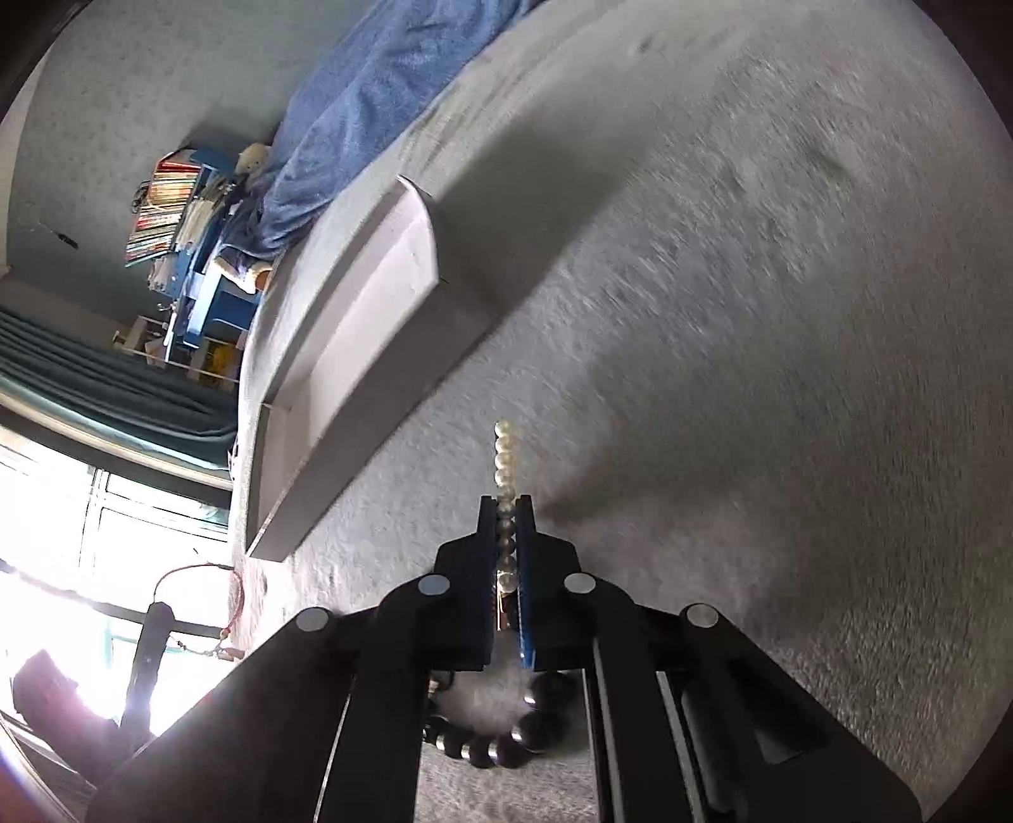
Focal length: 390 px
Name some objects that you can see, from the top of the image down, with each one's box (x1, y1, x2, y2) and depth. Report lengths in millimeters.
1. white cardboard box: [246, 177, 493, 561]; 252 mm
2. blue shelf: [163, 190, 260, 349]; 1222 mm
3. black bead bracelet: [423, 672, 578, 769]; 91 mm

